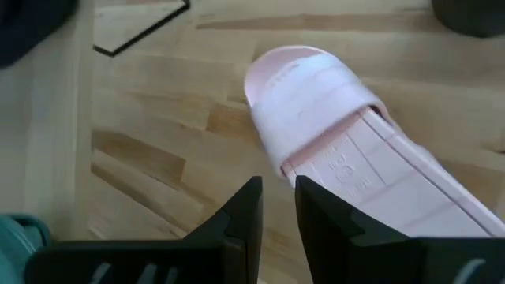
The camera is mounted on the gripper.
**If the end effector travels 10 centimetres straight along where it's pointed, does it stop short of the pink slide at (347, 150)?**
No

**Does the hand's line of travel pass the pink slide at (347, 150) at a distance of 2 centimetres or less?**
No

